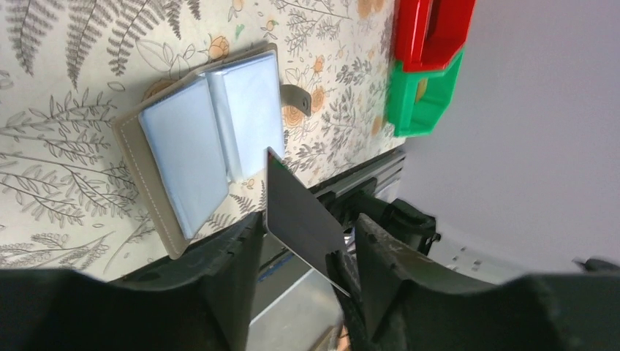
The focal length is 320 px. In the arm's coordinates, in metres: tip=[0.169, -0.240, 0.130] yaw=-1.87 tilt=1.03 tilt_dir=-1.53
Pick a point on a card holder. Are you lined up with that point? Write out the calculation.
Card holder: pixel (197, 146)
Where the gripper would land if lowered straight down: (177, 163)
Offset right in the image ≈ 0.020 m
Offset up in the image ≈ 0.001 m
Image right, in the arm's axes = (cos(yaw), sin(yaw)) = (cos(-1.87), sin(-1.87)) = (-0.295, -0.956)
Image up, in the arm's axes = (-sin(yaw), cos(yaw)) = (0.956, -0.295)
Move = offset right × image right + offset up × image up = 0.020 × (-0.295, -0.956) + 0.001 × (0.956, -0.295) = (-0.005, -0.019) m
Goal = tip + move = (0.169, -0.240) + (-0.005, -0.019) = (0.164, -0.259) m
Length of the move = √((-0.005)² + (-0.019)²) = 0.01965 m
Lined up (within 0.02 m)? 0.01965 < 0.02, so yes
